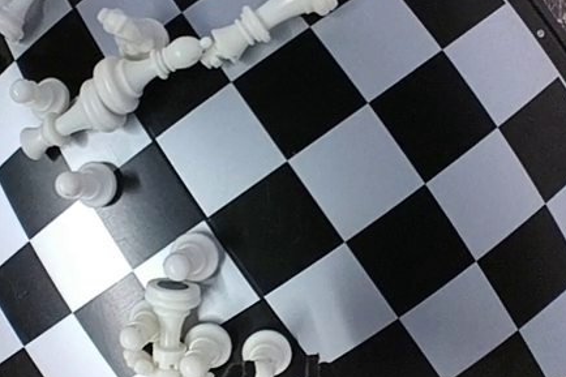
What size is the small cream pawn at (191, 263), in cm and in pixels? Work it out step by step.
Real size ≈ 1.5 cm
Opposite edges: (191, 234), (191, 281)
Apparent size = 281 − 234 = 47 px
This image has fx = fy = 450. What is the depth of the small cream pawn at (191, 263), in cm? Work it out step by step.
Distance from the camera = focal length × real size / apparent size = 450 × 1.5 / 47 = 14.4 cm
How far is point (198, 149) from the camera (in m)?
0.144
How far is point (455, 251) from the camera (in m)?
0.135
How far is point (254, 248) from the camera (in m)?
0.141
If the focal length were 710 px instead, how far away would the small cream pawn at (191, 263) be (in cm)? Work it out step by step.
Distance from the camera = focal length × real size / apparent size = 710 × 1.5 / 47 = 22.7 cm
